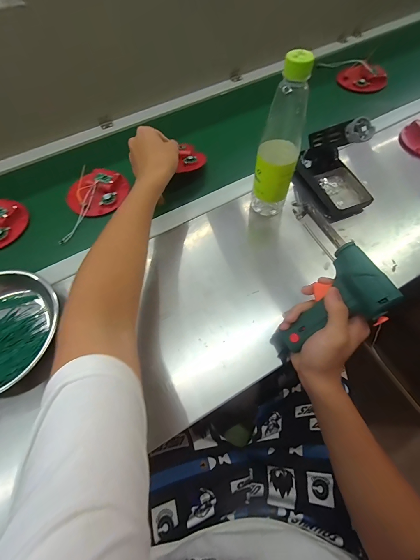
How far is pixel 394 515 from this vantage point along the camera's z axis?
0.294m

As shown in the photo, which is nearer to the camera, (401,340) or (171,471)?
(171,471)

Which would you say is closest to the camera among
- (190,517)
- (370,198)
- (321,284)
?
(321,284)

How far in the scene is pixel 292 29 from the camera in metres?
0.845

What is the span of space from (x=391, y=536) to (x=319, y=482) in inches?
4.52

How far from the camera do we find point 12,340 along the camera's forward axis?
1.253 feet

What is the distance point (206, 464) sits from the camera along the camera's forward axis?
43.0cm

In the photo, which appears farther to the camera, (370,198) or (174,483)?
(370,198)

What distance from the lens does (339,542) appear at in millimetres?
349

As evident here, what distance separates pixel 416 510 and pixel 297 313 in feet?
0.833

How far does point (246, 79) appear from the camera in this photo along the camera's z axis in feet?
2.313

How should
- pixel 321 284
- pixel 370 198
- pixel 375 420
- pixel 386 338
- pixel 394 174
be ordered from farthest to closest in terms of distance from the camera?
pixel 386 338, pixel 375 420, pixel 394 174, pixel 370 198, pixel 321 284

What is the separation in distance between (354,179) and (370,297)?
31.4 cm

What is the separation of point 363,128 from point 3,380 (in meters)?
0.661

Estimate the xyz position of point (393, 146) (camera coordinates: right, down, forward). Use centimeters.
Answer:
(42.1, -30.6, 58.7)

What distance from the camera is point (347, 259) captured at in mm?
309

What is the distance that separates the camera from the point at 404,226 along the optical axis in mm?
464

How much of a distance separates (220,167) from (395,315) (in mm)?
784

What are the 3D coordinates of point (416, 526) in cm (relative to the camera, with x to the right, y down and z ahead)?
(23.3, 27.7, 28.8)

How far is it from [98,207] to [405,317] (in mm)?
968

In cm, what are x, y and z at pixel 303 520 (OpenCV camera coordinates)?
(13.1, 33.9, 36.1)

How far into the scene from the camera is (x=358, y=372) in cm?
89.1

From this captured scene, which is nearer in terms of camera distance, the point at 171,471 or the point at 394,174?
the point at 171,471
